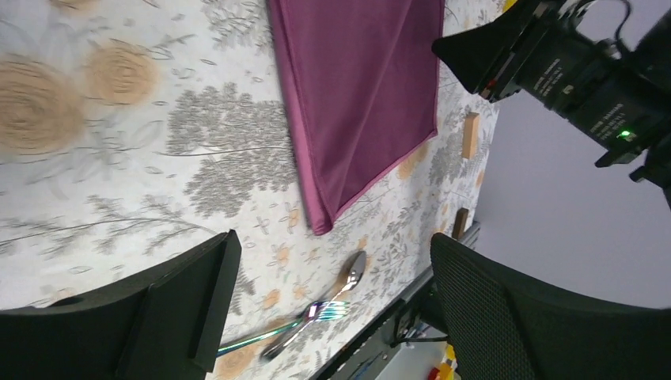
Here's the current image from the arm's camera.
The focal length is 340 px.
i need the depth for the surface at x=45, y=285

The distance between the camera and the surface at x=45, y=285 comes out to 164 mm.

From the camera's point of view, which is nearer: the surface at x=217, y=340 or the surface at x=157, y=66?

Comparing the surface at x=217, y=340 with the surface at x=157, y=66, the nearer to the camera is the surface at x=217, y=340.

How far is the surface at x=258, y=132 from where the picture was taken?

In this image, the depth of the surface at x=258, y=132 is roughly 238 mm.

Can you tell how far the surface at x=536, y=147 is from the camera?

The image puts the surface at x=536, y=147 at a depth of 724 mm.

What distance is there between the surface at x=327, y=347 and the surface at x=536, y=147?

The surface at x=536, y=147 lies at a distance from the surface at x=327, y=347 of about 609 mm.

depth of the surface at x=327, y=347

The z-distance from the camera to the surface at x=327, y=347 is 416 mm.

Find the distance between the surface at x=359, y=255 and the camera.

The surface at x=359, y=255 sits 404 mm from the camera.

